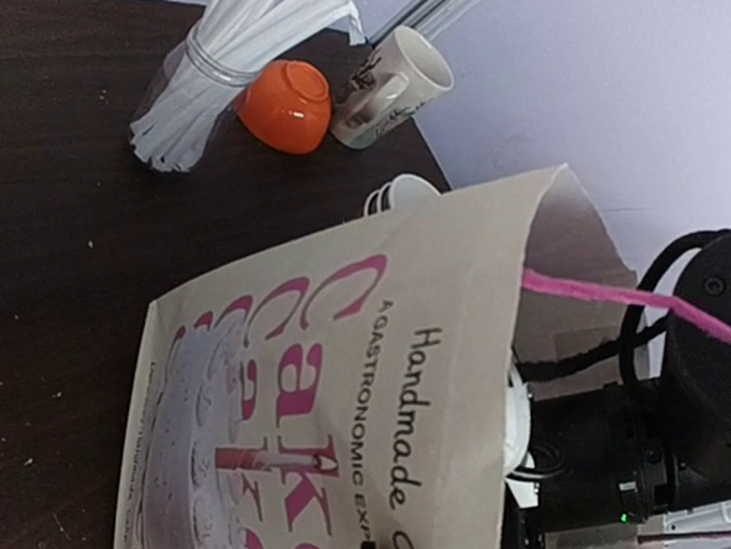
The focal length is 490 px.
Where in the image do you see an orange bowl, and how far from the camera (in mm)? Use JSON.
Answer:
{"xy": [286, 106], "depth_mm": 475}

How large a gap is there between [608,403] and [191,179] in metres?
0.373

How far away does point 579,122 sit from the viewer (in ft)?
2.062

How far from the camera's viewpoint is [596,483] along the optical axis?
5.91 inches

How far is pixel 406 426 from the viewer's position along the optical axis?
91mm

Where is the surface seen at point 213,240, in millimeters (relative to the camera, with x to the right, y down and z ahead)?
(-128, -29, 402)

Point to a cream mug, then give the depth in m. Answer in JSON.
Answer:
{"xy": [391, 84], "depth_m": 0.469}

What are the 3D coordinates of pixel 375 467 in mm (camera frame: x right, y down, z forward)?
(2, 38, 93)

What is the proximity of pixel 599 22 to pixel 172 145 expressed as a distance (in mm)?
577

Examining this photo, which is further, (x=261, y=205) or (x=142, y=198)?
(x=261, y=205)

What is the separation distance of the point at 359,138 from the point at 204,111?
253 millimetres

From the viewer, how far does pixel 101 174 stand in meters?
0.353

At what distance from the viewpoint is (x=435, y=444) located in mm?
84

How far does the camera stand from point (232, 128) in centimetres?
46.9

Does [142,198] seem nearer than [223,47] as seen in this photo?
No

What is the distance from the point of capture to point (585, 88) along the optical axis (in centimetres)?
61.2

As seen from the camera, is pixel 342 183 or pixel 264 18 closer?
pixel 264 18

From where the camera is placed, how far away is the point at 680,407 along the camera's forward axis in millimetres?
105

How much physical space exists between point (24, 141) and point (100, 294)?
14.3 cm
